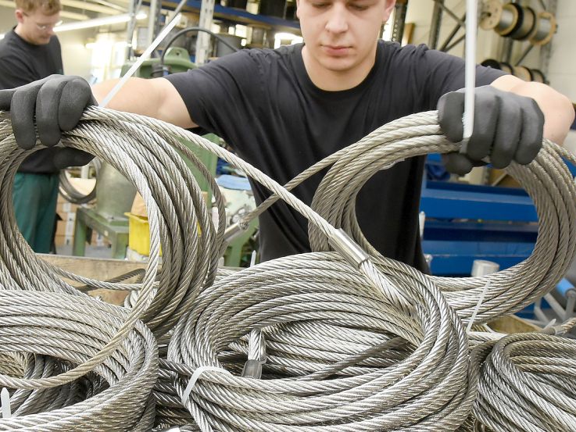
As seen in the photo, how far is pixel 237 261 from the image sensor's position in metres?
3.04

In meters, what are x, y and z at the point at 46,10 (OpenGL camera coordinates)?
(-1.03, 0.88, -2.46)

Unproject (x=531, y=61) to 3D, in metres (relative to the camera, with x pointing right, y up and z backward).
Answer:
(2.61, 1.66, -6.31)

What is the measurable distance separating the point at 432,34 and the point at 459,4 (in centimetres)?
65

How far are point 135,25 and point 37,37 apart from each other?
193 cm

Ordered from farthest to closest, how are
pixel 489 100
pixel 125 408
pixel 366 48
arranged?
pixel 366 48
pixel 489 100
pixel 125 408

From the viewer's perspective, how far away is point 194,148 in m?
3.15

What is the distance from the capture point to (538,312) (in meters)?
2.42

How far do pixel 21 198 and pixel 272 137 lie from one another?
1668mm

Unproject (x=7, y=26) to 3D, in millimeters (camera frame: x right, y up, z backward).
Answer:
(-6974, 4721, -14236)

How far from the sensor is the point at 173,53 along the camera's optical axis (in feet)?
11.2

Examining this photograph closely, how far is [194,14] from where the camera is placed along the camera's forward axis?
483 cm

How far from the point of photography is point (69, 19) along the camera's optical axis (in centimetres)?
1464

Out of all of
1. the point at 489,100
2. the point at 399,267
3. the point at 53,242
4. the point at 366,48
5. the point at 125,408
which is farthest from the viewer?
the point at 53,242

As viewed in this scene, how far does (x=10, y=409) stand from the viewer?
2.39 ft

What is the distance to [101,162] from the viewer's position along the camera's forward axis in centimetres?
314

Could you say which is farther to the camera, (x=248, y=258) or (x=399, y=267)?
(x=248, y=258)

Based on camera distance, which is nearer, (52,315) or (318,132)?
(52,315)

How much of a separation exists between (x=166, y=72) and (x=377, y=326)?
2.31m

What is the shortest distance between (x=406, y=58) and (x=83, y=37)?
15.7 m

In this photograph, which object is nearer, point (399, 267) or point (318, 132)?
point (399, 267)

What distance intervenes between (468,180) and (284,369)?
6.04 m

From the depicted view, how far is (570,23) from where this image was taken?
5852mm
